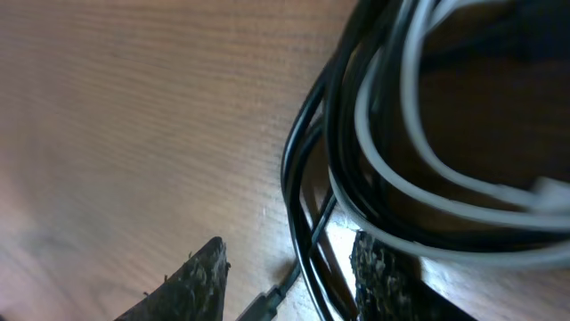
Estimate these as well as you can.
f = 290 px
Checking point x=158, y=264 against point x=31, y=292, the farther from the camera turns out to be point x=31, y=292.
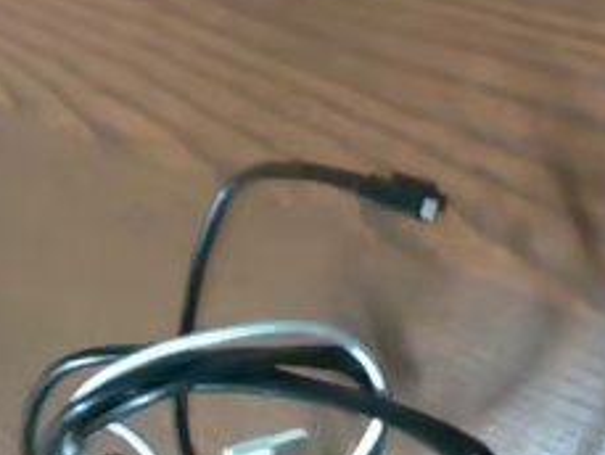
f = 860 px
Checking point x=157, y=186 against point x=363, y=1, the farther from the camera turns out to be point x=157, y=186.
